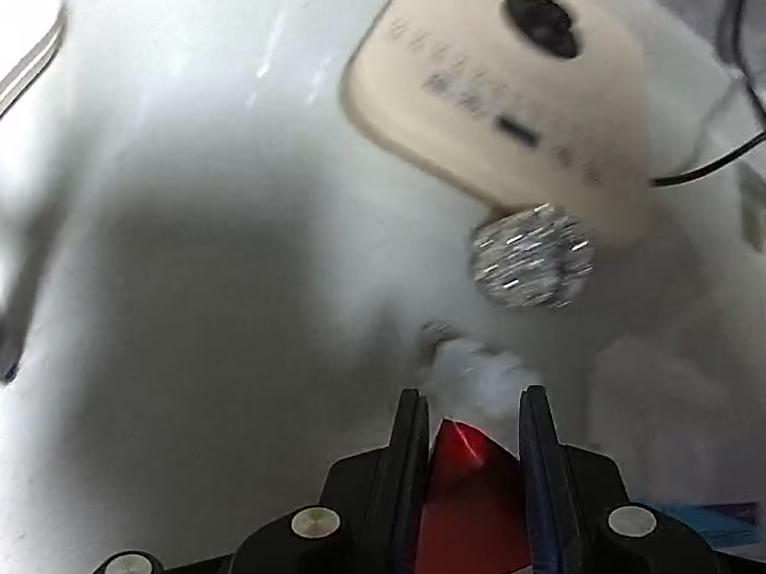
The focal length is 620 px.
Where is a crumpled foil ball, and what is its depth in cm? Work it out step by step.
Position in the image: (531, 254)
Edge pixels: (470, 256), (593, 256)
Apparent size = 593 − 470 = 123 px
Real size ≈ 5.4 cm
Distance from the camera = focal length × real size / apparent size = 620 × 5.4 / 123 = 27.2 cm
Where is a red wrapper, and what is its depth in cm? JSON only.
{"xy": [469, 517], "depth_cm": 11.1}
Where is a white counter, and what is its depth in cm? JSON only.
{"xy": [117, 411], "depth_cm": 17.1}
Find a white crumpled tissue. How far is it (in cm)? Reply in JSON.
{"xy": [485, 376], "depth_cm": 24.8}
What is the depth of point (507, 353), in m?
0.261
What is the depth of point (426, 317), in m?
0.250
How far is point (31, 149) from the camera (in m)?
0.195
